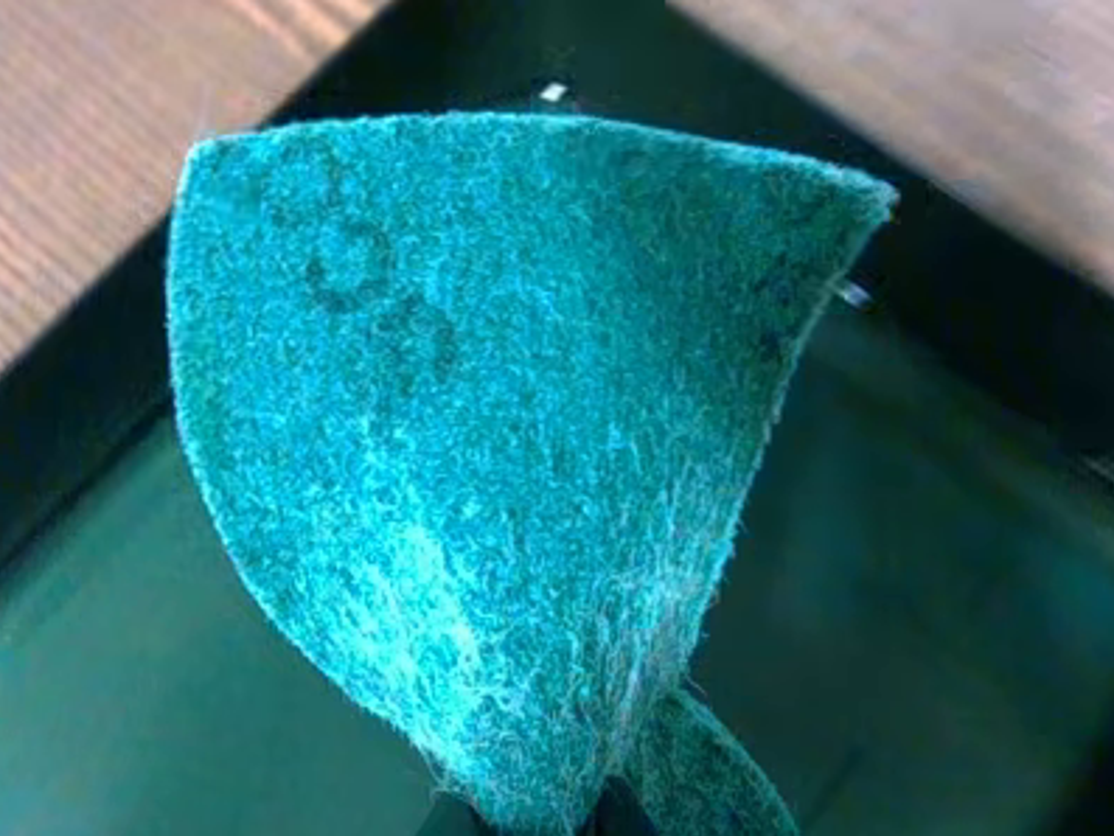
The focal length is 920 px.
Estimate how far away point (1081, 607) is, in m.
0.166
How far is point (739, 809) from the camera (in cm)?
9.6
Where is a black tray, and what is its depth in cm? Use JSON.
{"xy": [1031, 388], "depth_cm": 16.7}
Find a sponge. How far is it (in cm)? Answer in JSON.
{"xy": [495, 298], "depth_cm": 7.8}
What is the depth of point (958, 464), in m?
0.174
